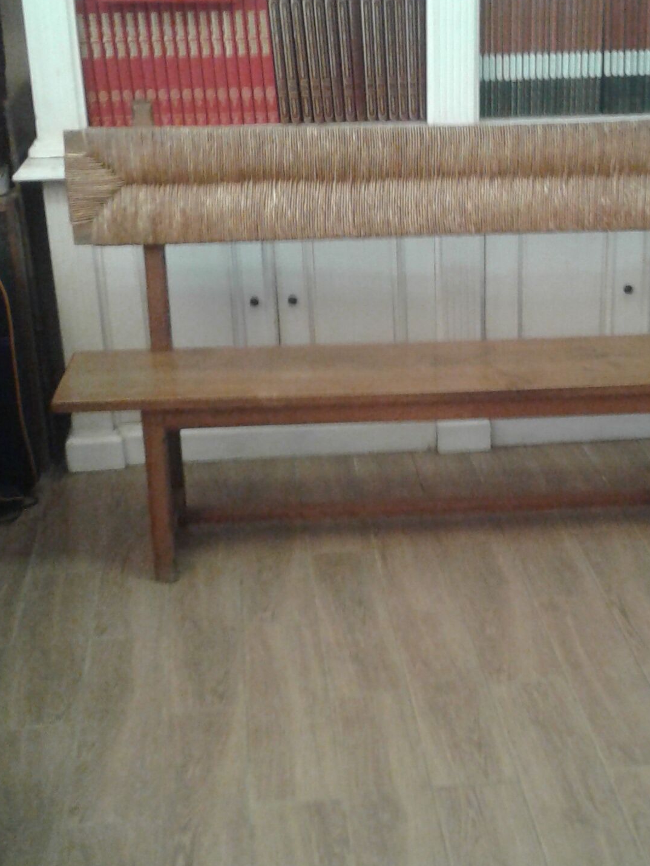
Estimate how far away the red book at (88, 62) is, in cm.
341.2
